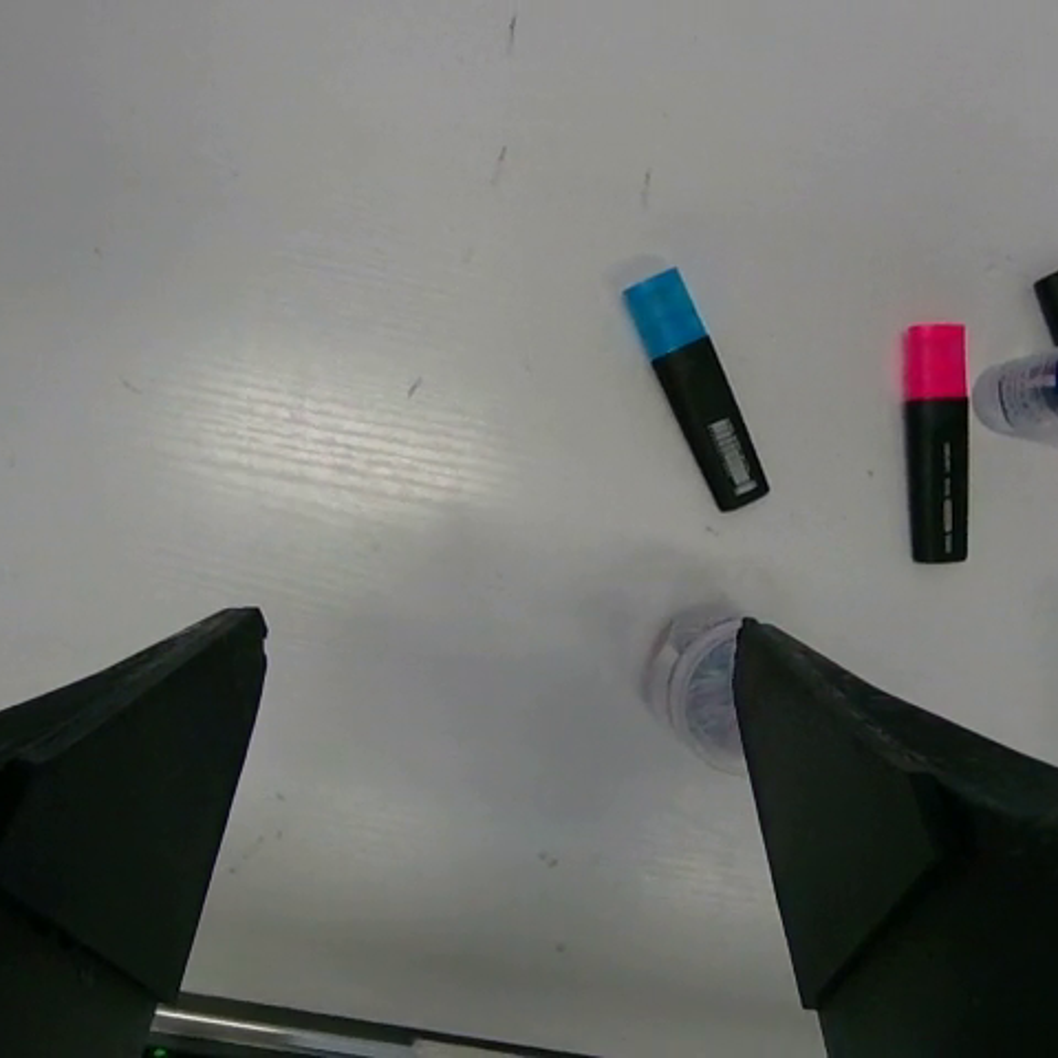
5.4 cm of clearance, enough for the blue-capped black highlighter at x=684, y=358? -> Yes
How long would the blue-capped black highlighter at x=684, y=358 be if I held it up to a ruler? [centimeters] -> Around 10.3 cm long.
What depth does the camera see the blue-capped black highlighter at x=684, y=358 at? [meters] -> Looks like 0.362 m.
